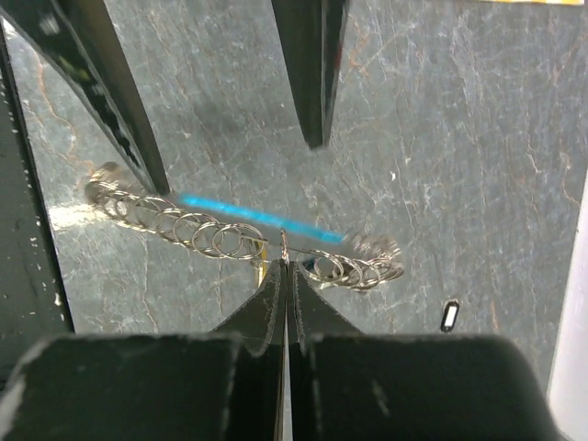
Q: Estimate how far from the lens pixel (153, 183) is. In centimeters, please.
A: 10 centimeters
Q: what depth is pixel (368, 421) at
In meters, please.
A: 0.03 meters
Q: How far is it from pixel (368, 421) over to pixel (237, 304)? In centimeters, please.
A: 37 centimeters
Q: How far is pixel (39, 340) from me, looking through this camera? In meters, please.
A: 0.32 meters
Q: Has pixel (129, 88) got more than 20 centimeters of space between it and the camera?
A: no
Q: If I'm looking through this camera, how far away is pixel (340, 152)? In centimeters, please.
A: 39 centimeters
